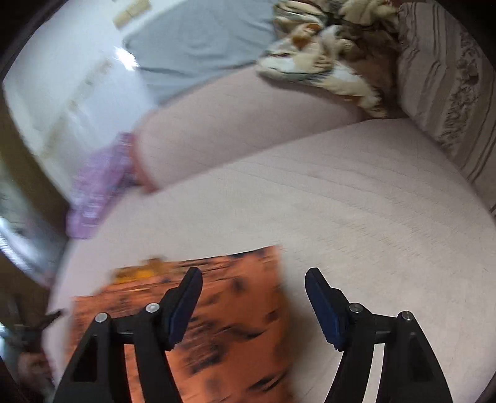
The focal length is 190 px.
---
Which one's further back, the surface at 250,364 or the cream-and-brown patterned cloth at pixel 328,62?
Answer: The farther one is the cream-and-brown patterned cloth at pixel 328,62.
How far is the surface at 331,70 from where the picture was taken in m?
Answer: I'd say 0.327m.
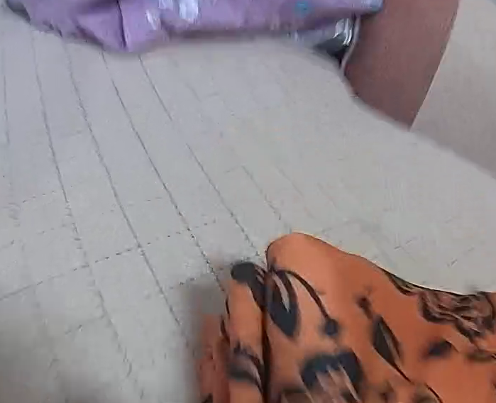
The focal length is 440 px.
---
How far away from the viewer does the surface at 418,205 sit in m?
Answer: 0.388m.
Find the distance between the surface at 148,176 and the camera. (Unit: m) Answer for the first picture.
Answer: I'd estimate 0.552m.
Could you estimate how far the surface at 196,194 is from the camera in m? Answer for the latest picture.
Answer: I'd estimate 0.303m.
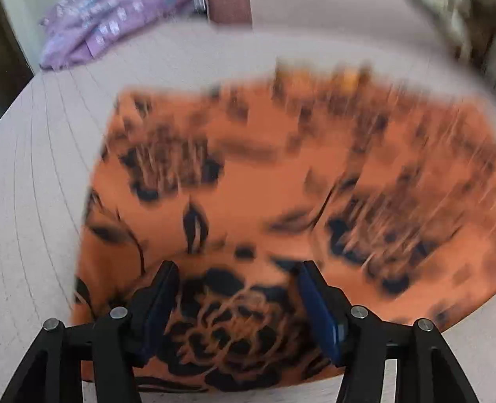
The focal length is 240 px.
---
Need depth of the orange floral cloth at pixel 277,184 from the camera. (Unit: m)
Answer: The camera is 0.151m from the orange floral cloth at pixel 277,184.
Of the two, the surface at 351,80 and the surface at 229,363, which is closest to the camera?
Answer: The nearer one is the surface at 229,363.
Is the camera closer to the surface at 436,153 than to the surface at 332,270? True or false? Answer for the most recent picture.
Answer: False
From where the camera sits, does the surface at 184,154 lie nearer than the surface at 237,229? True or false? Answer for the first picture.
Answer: False
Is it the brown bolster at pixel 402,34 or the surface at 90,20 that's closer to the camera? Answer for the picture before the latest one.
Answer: I'd say the surface at 90,20.
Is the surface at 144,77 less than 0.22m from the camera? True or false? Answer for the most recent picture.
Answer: False
